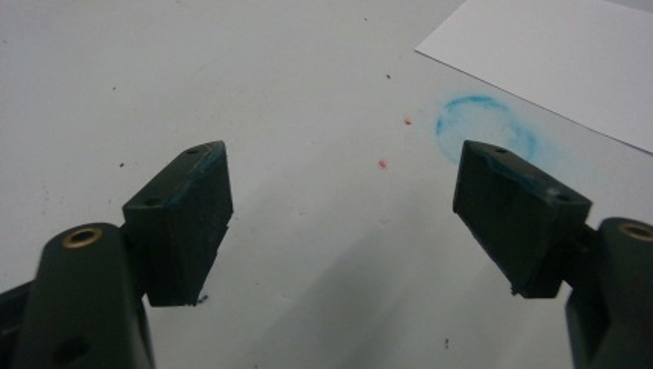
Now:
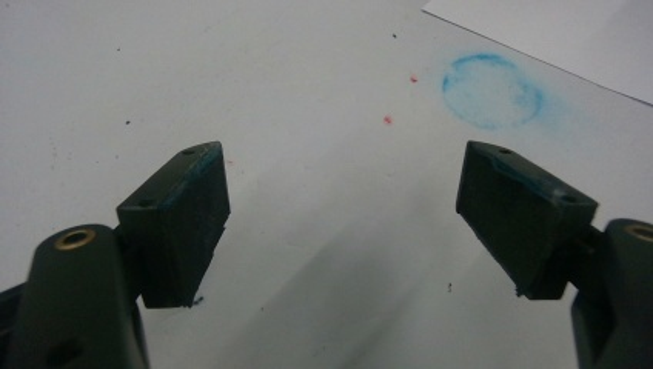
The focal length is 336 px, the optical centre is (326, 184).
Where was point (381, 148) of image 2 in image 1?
[374, 193]
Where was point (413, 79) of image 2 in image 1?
[407, 121]
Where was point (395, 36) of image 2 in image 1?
[388, 76]
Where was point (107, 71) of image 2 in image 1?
[101, 109]
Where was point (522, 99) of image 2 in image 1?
[516, 143]
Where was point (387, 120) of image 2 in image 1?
[381, 164]
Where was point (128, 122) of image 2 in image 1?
[121, 164]
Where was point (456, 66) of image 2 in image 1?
[450, 109]
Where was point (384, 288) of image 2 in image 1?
[377, 345]
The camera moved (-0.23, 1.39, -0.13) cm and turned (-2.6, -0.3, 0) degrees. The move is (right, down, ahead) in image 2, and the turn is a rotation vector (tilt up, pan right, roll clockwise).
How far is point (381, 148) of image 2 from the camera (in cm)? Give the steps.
Same point in image 1: (374, 193)
Lens distortion: small
With the camera's turn undone = (374, 193) rotated by (2.6, 0.3, 0) degrees = (376, 178)
Parallax in y = 178 - 148 = 30 px
Pixels from centre = 178 - 184 = -6 px
Depth = (focal length · move down - pixels from centre · move ahead) / parallax = (336 · 1.39 - (-6) · (-0.13)) / 30 = (467.04 - 0.78) / 30 = 466.26 / 30 = 15.5 cm
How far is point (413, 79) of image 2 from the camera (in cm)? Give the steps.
Same point in image 1: (407, 121)
Lens distortion: small
With the camera's turn undone = (407, 121) rotated by (2.6, 0.3, 0) degrees = (410, 105)
Parallax in y = 105 - 79 = 26 px
Pixels from centre = 105 - 184 = -79 px
Depth = (focal length · move down - pixels from centre · move ahead) / parallax = (336 · 1.39 - (-79) · (-0.13)) / 26 = (467.04 - 10.27) / 26 = 456.77 / 26 = 17.6 cm
